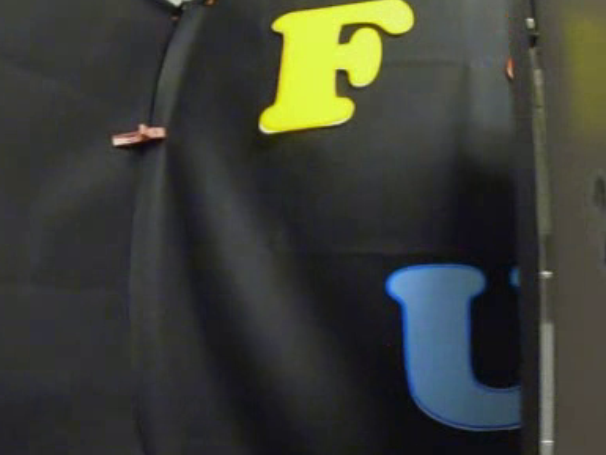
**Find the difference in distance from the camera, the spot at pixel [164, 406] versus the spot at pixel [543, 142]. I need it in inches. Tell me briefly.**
By about 21.2 inches.

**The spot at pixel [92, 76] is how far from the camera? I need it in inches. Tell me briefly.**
Around 34.0 inches.

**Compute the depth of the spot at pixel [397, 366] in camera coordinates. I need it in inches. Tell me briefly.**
Depth: 31.7 inches.

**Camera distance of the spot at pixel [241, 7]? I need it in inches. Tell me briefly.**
About 40.4 inches from the camera.

